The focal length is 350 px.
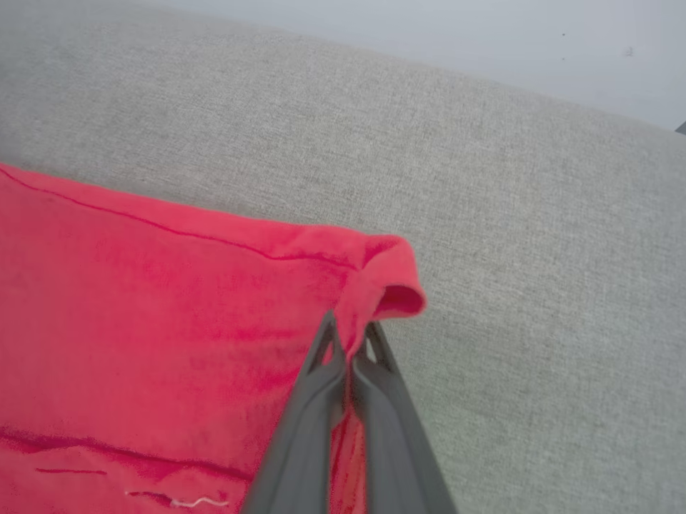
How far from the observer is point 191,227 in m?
0.187

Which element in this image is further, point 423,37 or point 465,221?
point 423,37

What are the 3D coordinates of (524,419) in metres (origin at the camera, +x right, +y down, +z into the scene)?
(0.089, 0.080, 0.175)

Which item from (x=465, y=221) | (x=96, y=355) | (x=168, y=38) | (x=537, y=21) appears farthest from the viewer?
(x=537, y=21)

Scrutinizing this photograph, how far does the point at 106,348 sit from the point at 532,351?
8.39 inches

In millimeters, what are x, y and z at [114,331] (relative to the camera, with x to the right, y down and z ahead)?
(-111, 36, 170)

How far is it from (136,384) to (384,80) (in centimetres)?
24.2

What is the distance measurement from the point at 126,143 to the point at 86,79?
0.073m

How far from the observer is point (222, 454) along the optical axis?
0.500 ft

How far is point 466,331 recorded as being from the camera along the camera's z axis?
188 mm

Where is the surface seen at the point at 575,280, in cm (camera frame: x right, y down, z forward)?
(13.2, 1.3, 20.1)

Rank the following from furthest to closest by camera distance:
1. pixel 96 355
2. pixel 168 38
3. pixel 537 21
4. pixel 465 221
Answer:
pixel 537 21 → pixel 168 38 → pixel 465 221 → pixel 96 355

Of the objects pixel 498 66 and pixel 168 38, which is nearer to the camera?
pixel 168 38

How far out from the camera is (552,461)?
6.67 inches

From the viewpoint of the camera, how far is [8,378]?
162mm

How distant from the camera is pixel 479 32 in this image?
362mm

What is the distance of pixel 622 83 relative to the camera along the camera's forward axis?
0.368 metres

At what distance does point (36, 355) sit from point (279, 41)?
256 mm

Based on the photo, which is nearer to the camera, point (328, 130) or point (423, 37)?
point (328, 130)

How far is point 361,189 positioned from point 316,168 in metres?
0.031

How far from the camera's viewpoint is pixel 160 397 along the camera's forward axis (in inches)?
6.33

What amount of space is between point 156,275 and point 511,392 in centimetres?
18.9

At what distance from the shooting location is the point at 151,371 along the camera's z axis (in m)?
0.165
